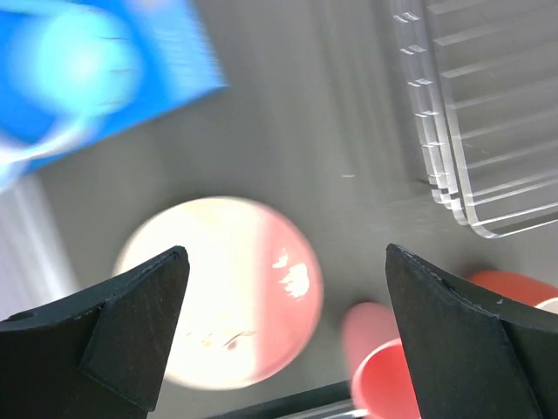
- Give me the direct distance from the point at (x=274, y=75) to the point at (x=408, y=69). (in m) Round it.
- Around 0.14 m
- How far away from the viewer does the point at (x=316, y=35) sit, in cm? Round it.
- Around 34 cm
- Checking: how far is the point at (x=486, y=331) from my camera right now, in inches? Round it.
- Around 3 in
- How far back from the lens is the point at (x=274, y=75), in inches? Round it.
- Around 14 in
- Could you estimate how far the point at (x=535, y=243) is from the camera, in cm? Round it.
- Around 37 cm
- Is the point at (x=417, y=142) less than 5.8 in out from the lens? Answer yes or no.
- No
